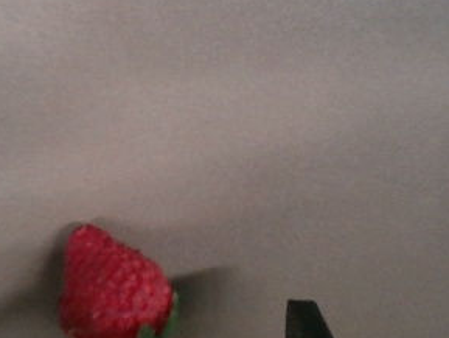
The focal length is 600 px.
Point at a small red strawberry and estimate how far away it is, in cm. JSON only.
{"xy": [117, 299], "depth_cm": 14.7}
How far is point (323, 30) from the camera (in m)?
0.167
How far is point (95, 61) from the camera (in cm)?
16.1
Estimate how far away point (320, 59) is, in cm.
16.8
